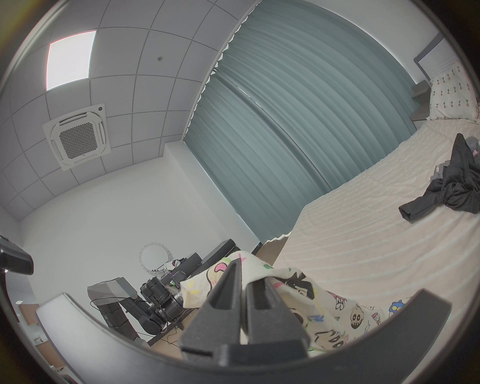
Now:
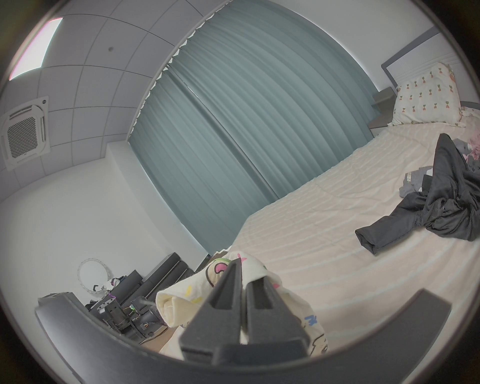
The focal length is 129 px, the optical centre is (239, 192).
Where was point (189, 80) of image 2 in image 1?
[240, 83]
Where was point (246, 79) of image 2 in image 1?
[295, 78]
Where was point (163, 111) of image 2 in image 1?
[217, 112]
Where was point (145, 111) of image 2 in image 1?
[199, 113]
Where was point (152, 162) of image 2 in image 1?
[209, 159]
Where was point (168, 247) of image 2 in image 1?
[224, 234]
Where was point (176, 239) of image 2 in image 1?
[232, 227]
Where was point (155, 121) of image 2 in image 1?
[210, 122]
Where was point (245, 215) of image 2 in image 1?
[299, 206]
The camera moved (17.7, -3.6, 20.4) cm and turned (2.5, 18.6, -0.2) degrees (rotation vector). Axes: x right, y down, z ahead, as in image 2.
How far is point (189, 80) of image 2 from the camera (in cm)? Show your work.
Same point in image 1: (240, 83)
Lens distortion: too large to triangulate
Depth: about 128.5 cm
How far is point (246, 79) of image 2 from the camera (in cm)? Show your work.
Same point in image 1: (295, 78)
Lens distortion: too large to triangulate
Depth: about 110.6 cm
